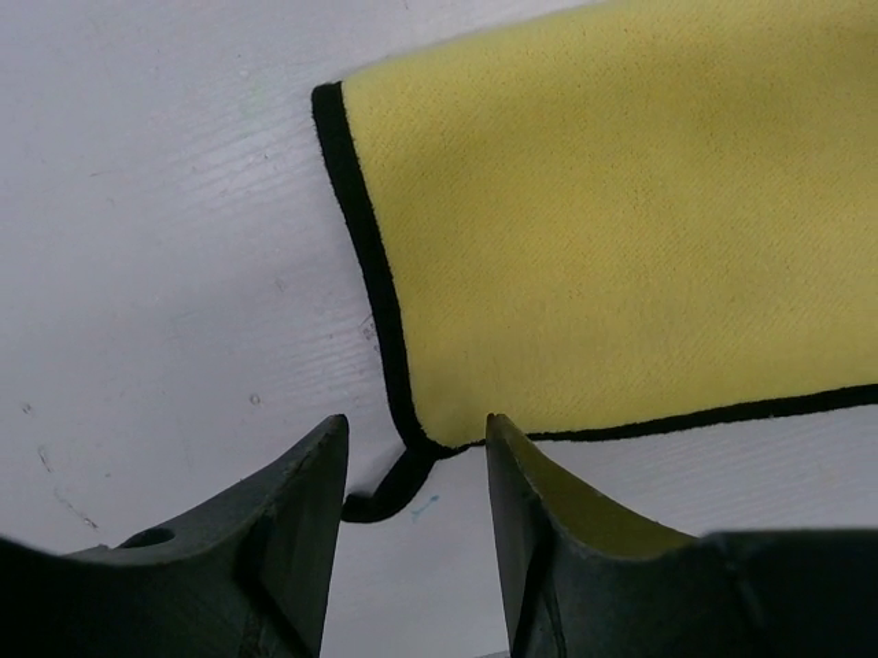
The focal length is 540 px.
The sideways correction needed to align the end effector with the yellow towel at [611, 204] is 2.5 in right.
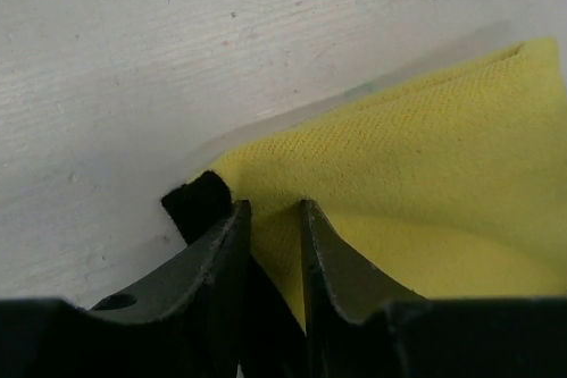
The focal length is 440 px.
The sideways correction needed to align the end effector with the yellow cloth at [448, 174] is 2.5 in right.
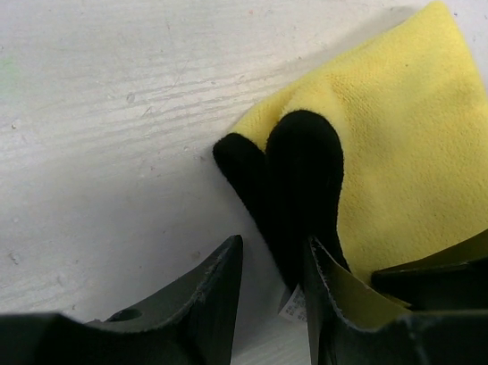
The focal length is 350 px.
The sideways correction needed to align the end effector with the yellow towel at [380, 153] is 2.0 in right.
